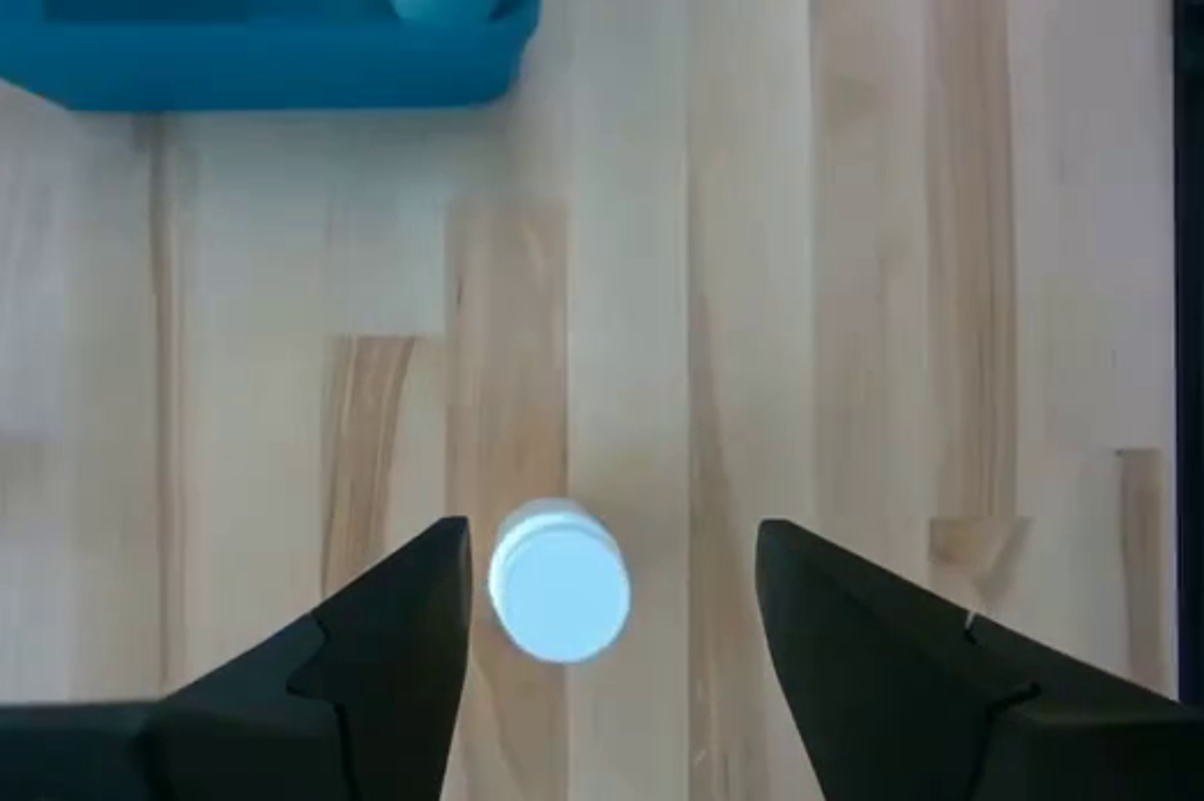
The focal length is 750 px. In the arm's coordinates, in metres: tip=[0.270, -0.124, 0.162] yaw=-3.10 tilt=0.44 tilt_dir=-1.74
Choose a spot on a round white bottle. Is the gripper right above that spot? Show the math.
Round white bottle: at (560, 585)
Where the gripper would land: (551, 519)
Offset right in the image ≈ 0.001 m
Offset up in the image ≈ -0.017 m
Image right, in the arm's axes = (cos(yaw), sin(yaw)) = (cos(-3.10), sin(-3.10)) = (-0.999, -0.042)
Image up, in the arm's axes = (-sin(yaw), cos(yaw)) = (0.042, -0.999)
Move = offset right · image right + offset up · image up = 0.001 · (-0.999, -0.042) + (-0.017) · (0.042, -0.999) = (-0.002, 0.017) m
Goal = tip + move = (0.270, -0.124) + (-0.002, 0.017) = (0.268, -0.107) m
Distance to move = √((-0.002)² + 0.017²) = 0.017 m
Lined up (within 0.02 m)? 0.017 < 0.02, so yes
